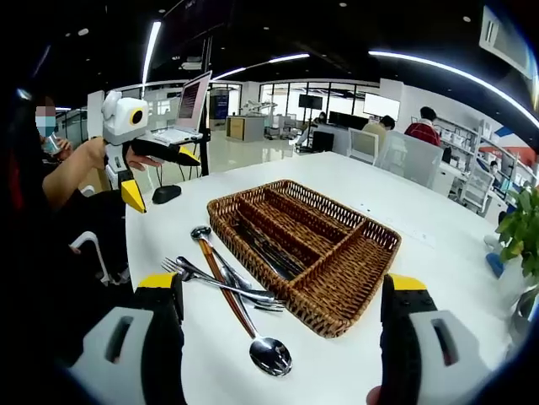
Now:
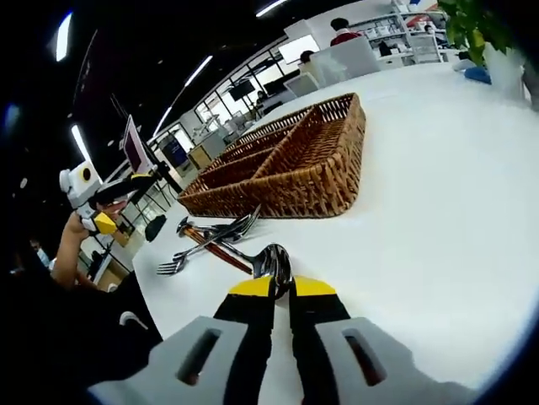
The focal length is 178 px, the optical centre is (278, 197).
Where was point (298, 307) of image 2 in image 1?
on the gripper
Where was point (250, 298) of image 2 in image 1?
on the gripper
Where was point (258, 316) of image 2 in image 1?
on the gripper
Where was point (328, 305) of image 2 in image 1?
on the gripper
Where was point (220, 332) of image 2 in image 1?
on the gripper
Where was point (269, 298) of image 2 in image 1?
on the gripper
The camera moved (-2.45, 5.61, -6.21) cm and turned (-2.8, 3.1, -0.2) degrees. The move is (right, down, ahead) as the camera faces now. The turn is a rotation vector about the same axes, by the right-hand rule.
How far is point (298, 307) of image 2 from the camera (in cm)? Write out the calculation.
In image 1: it moves with the camera, so can't triangulate
Estimated depth ~ 7.1 cm
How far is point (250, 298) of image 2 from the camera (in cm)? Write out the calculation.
In image 1: it moves with the camera, so can't triangulate
Estimated depth ~ 7.9 cm
